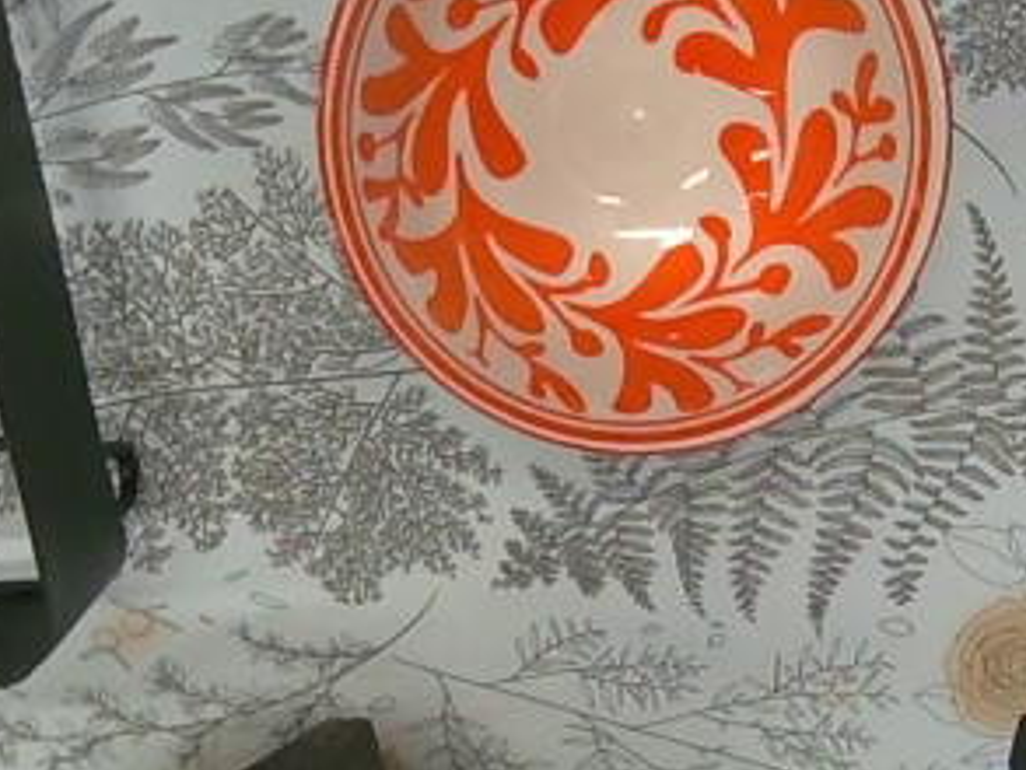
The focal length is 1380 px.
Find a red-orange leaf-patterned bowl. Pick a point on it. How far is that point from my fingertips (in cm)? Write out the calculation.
Where the fingertips would meet: pixel (692, 745), depth ~ 14.9 cm
Red-orange leaf-patterned bowl: pixel (639, 96), depth ~ 28.7 cm
Forward = object depth - fingertip depth = 28.7 - 14.9 = 13.8 cm
Right of the fingertips ~ -1.2 cm
Down from the fingertips ~ -11.8 cm
Total distance = sqrt(forward**2 + right**2 + down**2) = sqrt(13.8**2 + (-1.2)**2 + (-11.8)**2) = 18.2 cm
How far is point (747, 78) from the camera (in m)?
0.285
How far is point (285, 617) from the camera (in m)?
0.341
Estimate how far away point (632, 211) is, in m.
0.295
